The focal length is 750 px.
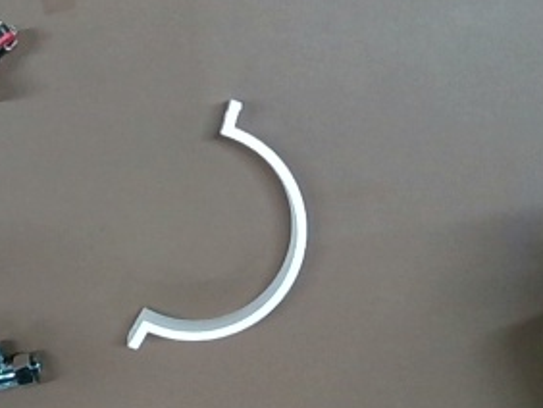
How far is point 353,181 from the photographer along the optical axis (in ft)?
1.849

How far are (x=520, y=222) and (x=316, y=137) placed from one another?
0.540 feet

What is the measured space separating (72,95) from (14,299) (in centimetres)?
15.8

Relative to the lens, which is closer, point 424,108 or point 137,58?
point 137,58

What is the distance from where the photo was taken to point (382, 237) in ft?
1.878

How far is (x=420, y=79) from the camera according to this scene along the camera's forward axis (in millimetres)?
561

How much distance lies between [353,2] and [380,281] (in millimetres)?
204

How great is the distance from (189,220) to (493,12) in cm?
26.1

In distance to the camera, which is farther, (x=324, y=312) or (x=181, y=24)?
(x=324, y=312)

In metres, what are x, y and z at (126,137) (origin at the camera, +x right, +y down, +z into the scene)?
(-0.106, -0.048, 0.534)

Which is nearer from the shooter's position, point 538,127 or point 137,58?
point 137,58

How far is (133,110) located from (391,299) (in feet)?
0.781

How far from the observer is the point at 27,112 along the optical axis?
520 mm

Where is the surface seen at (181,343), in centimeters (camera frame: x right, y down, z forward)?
(-6.8, 10.6, 56.0)

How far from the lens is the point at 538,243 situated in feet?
1.939

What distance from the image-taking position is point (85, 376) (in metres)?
0.552

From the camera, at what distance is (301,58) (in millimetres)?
546

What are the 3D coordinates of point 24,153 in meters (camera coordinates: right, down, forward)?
(-0.180, -0.037, 0.523)

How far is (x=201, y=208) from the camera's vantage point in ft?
1.800

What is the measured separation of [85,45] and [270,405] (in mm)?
303

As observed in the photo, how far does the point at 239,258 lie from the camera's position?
558 millimetres
